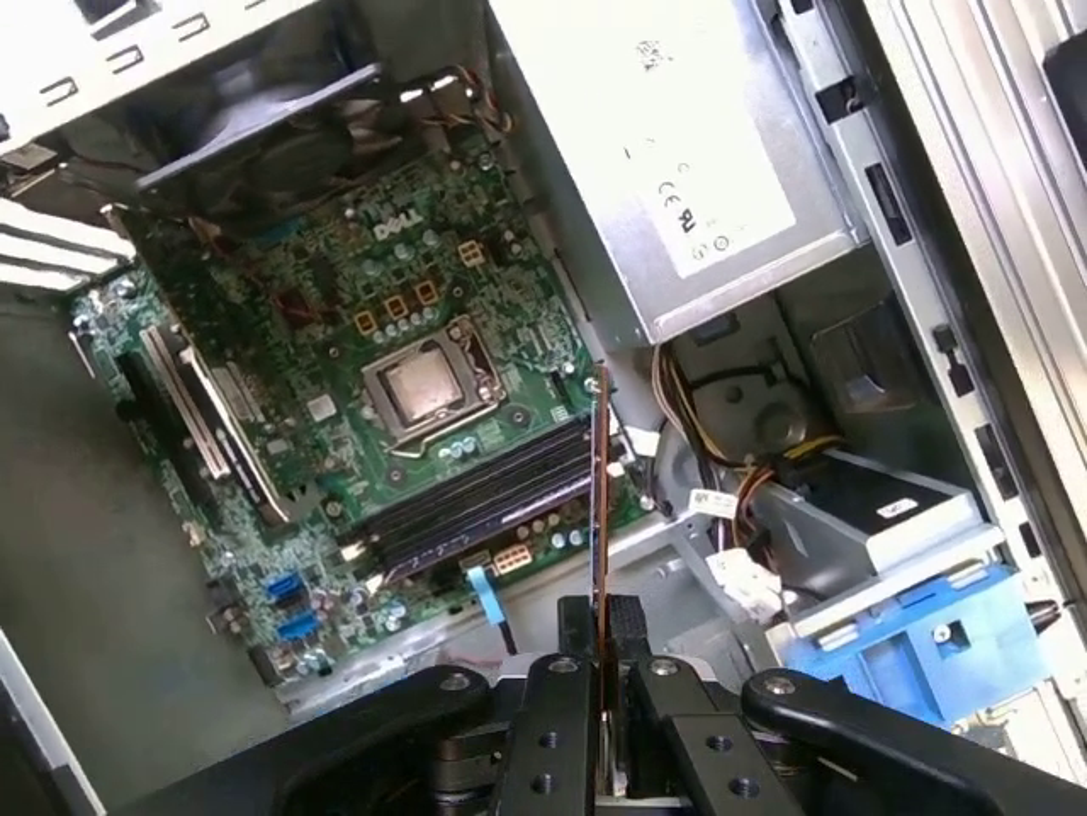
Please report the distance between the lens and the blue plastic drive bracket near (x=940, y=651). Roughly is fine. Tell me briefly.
About 23cm.

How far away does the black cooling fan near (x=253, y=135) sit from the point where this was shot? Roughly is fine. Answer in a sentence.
It's 22cm away.

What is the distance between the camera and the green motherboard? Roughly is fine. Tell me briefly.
Close to 36cm.

